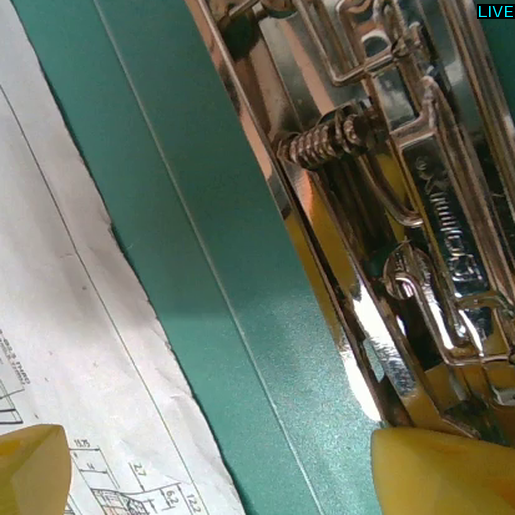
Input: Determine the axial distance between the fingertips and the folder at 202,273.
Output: The folder at 202,273: 21 mm.
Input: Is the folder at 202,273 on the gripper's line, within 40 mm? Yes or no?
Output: yes
